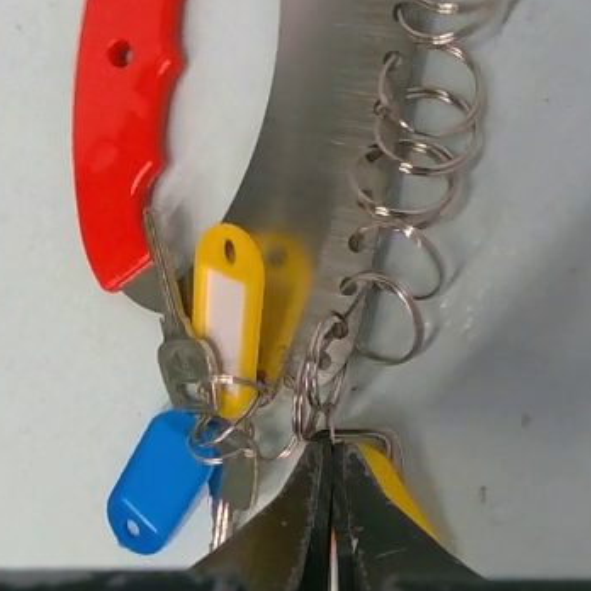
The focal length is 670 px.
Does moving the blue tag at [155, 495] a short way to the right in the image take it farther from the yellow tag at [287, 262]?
No
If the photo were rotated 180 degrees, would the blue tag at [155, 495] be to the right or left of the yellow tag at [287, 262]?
Right
